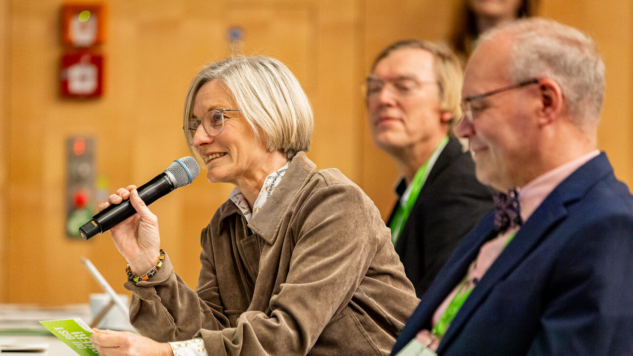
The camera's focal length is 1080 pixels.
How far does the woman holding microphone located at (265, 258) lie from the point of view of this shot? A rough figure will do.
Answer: 218 cm
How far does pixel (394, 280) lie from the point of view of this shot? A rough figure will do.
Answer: 221 cm
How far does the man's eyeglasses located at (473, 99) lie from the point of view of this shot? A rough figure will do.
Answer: 187 cm
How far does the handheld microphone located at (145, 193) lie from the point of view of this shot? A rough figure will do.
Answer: 224 cm
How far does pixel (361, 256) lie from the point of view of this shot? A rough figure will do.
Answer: 209 cm
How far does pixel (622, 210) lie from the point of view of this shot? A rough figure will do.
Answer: 168 cm
